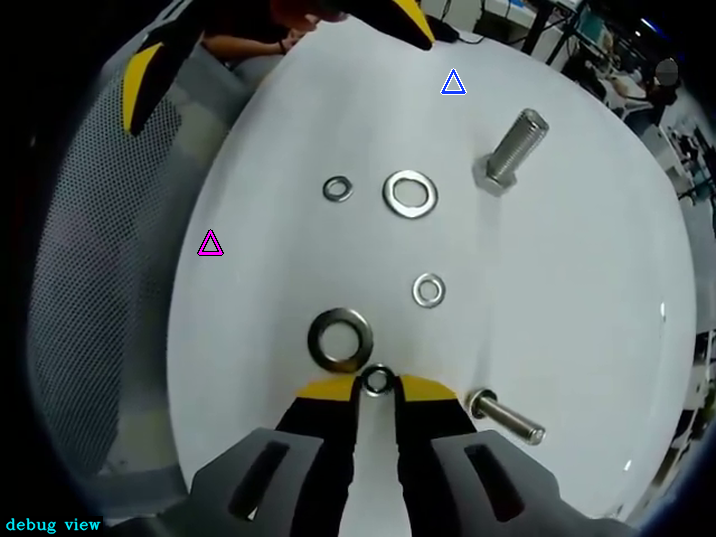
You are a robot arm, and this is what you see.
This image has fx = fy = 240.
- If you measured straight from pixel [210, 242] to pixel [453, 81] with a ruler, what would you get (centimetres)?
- 26.8 cm
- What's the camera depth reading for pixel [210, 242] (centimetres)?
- 13.8 cm
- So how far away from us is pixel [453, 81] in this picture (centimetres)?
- 17.4 cm
